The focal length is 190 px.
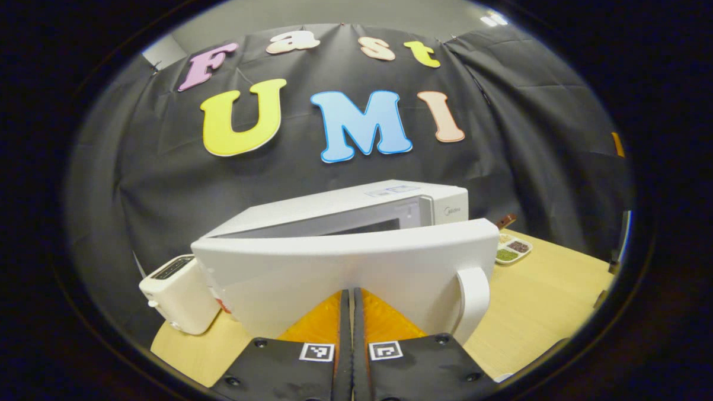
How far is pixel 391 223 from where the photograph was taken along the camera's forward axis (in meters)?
0.274

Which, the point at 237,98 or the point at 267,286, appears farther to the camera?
the point at 237,98

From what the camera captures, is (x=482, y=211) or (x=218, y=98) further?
(x=482, y=211)

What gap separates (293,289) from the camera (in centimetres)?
15.3

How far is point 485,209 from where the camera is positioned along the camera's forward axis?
76.7cm

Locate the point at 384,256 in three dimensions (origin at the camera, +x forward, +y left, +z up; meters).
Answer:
(0.142, -0.022, -0.050)

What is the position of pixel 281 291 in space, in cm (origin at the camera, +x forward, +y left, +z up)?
(15.5, 7.3, -10.1)

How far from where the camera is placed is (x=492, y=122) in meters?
0.807

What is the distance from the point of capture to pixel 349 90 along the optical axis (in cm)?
62.8

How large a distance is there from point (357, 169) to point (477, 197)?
58.1cm

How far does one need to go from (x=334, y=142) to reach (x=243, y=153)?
31.6cm

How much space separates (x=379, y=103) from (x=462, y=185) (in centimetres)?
52.5

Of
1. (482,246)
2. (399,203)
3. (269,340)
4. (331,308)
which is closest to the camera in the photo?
(269,340)

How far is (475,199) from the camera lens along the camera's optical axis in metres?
0.754

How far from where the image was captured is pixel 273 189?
1.906ft

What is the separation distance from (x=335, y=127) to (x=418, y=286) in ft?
2.035

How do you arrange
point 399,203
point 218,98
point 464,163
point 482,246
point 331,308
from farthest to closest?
point 464,163, point 218,98, point 399,203, point 482,246, point 331,308

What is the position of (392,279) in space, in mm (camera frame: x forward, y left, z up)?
(147, -31, -76)

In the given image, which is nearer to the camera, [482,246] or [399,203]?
[482,246]

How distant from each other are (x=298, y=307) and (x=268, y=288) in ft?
0.122

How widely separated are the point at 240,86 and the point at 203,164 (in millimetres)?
389

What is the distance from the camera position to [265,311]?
16.4 centimetres

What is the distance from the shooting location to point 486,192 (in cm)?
76.9
